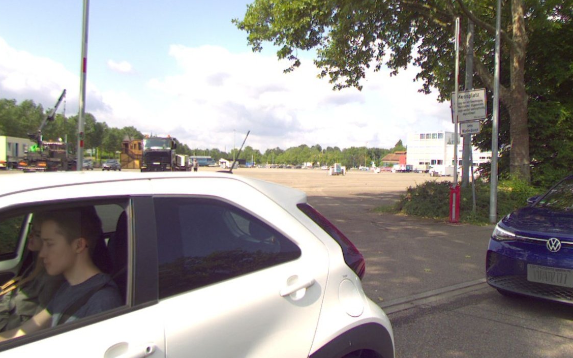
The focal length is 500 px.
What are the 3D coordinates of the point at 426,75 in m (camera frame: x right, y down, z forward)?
(6.00, -4.24, 21.49)

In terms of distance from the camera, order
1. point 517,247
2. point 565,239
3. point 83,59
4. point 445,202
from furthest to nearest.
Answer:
point 445,202
point 83,59
point 517,247
point 565,239

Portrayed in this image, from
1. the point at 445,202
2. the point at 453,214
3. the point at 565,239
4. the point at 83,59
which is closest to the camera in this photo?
the point at 565,239

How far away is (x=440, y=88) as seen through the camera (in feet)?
78.4

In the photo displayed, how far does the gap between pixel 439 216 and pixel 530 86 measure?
7.27m

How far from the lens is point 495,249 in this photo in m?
5.83

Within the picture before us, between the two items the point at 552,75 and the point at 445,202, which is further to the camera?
the point at 552,75

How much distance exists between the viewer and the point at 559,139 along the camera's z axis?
1722 cm

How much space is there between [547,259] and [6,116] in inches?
2781

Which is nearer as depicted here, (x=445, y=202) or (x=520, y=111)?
(x=445, y=202)

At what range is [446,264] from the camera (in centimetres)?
799

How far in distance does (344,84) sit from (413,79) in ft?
9.59

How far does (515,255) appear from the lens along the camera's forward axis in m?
5.47

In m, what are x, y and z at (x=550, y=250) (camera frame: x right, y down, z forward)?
(2.76, 0.72, 5.23)

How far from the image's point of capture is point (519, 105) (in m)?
16.8

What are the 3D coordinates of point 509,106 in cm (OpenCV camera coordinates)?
(765, -240, 1717)

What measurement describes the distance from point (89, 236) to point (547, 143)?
60.3ft

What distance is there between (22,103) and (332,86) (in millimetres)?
67057

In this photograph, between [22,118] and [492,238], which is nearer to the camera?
[492,238]

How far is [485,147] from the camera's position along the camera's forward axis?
20.8 m

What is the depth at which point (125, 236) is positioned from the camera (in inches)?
123

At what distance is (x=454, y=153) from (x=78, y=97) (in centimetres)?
933

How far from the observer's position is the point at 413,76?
69.6 ft
